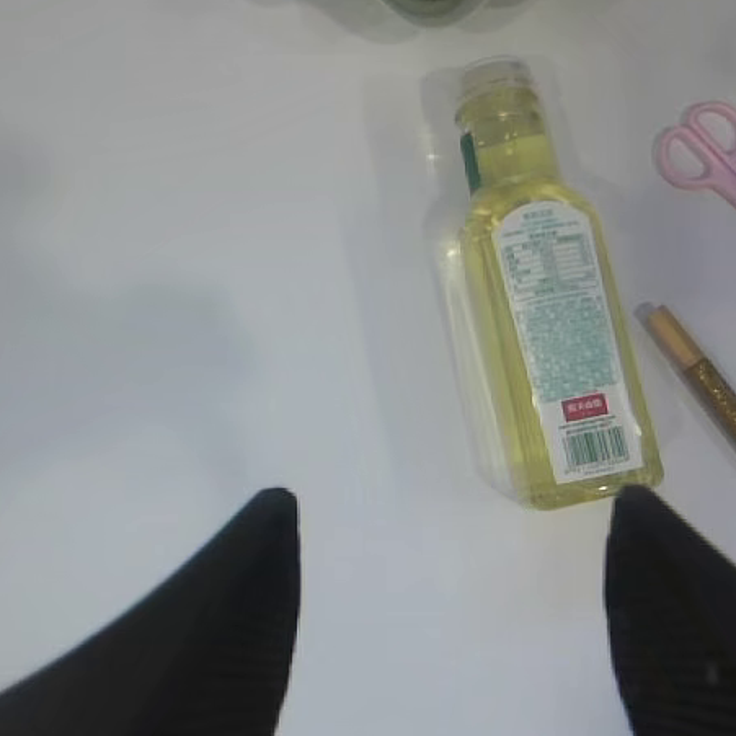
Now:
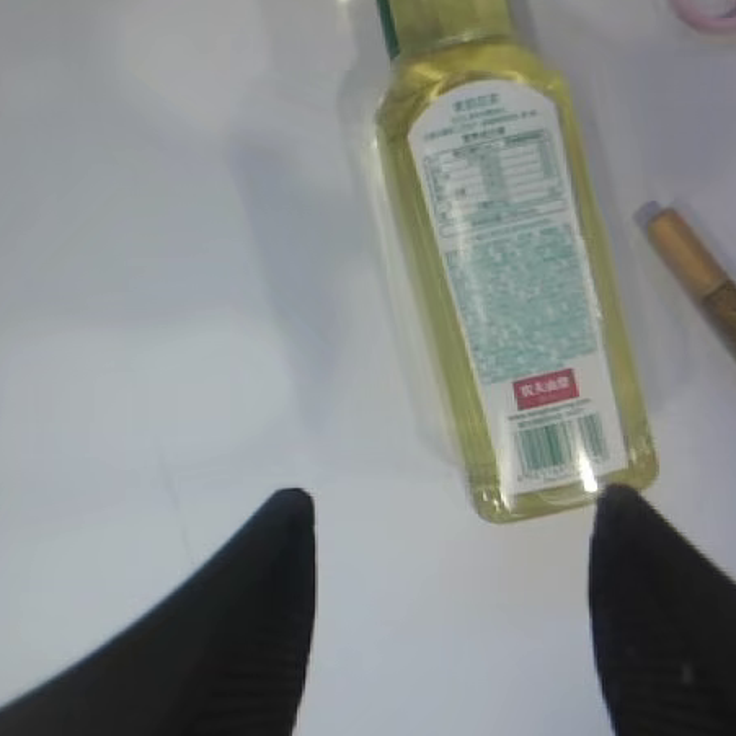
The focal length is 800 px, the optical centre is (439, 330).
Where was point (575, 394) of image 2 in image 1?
[605, 411]
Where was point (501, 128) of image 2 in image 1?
[554, 231]
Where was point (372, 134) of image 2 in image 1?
[451, 246]
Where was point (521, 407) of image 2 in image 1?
[568, 419]
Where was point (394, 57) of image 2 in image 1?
[474, 191]
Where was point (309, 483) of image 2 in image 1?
[391, 501]
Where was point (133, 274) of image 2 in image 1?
[270, 336]
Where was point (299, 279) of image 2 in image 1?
[392, 344]
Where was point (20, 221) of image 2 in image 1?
[191, 293]
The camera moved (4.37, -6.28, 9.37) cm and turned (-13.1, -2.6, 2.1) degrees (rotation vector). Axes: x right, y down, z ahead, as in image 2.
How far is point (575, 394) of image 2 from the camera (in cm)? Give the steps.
Match in image 1: (605, 411)
Lens distortion: small
Without the rotation = (605, 411) rotated by (13.1, 2.6, -2.1) degrees = (644, 220)
Disparity in y = 220 - 394 = -174 px
Pixels from centre = 220 - 330 = -110 px
Depth = (focal length * move down - pixels from centre * move ahead) / disparity = (800 * (-6.28) - (-110) * 9.37) / (-174) = (-5024 - (-1030.7)) / (-174) = -3993.3 / (-174) = 22.9 cm
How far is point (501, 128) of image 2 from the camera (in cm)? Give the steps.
Match in image 1: (554, 231)
Lens distortion: small
Without the rotation = (554, 231) rotated by (13.1, 2.6, -2.1) degrees = (592, 30)
Disparity in y = 30 - 128 = -98 px
Pixels from centre = 30 - 330 = -300 px
Depth = (focal length * move down - pixels from centre * move ahead) / disparity = (800 * (-6.28) - (-300) * 9.37) / (-98) = (-5024 - (-2811)) / (-98) = -2213 / (-98) = 22.6 cm
